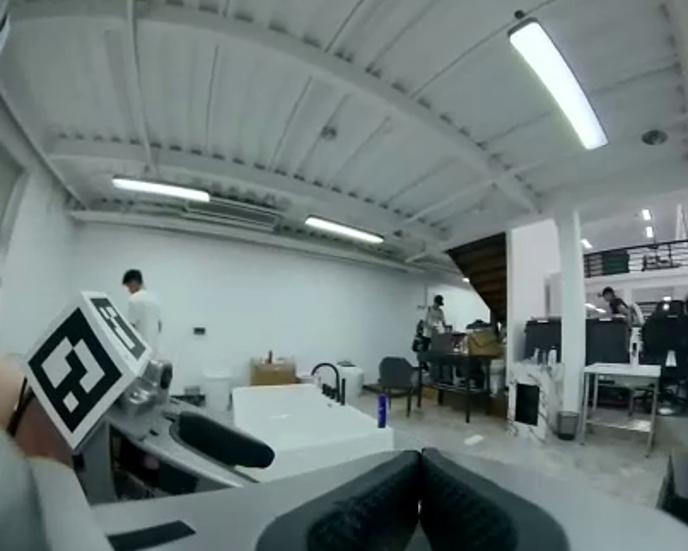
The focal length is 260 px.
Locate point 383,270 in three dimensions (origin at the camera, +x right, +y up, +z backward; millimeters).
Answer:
(832, 120, -5590)

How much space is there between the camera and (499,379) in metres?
3.08

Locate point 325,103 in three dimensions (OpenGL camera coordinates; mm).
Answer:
(-227, 1500, -2176)

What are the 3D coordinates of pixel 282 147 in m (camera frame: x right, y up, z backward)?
(-0.696, 1.372, -2.807)

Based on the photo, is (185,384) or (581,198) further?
(185,384)

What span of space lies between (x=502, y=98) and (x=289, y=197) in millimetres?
2601

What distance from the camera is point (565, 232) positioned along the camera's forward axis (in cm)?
240.4

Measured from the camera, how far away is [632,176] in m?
1.72

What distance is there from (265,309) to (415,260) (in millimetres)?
3162

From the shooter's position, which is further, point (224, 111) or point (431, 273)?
point (431, 273)

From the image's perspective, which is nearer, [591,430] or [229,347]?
[591,430]

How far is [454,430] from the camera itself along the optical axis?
246.6 cm

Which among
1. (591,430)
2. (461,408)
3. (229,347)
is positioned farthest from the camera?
(229,347)

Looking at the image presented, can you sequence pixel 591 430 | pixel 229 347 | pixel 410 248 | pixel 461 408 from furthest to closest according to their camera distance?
pixel 410 248, pixel 229 347, pixel 461 408, pixel 591 430

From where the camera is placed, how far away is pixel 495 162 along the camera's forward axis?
242.0 centimetres

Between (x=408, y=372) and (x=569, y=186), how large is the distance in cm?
326.1

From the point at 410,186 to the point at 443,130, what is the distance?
1170 millimetres

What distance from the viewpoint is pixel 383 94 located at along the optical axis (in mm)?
1853

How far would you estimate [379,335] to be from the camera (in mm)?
5304

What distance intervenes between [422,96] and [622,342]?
10.842ft

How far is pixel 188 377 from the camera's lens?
3.83 m

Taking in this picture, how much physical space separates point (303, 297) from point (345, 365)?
59.67 inches

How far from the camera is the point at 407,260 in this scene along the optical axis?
520.1 cm
